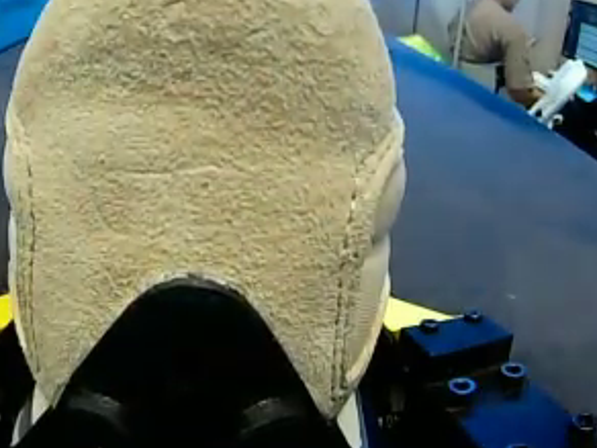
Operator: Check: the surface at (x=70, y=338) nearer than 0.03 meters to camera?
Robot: no
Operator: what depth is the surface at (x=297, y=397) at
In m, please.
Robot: around 0.071 meters
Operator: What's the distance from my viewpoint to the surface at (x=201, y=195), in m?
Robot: around 0.068 meters
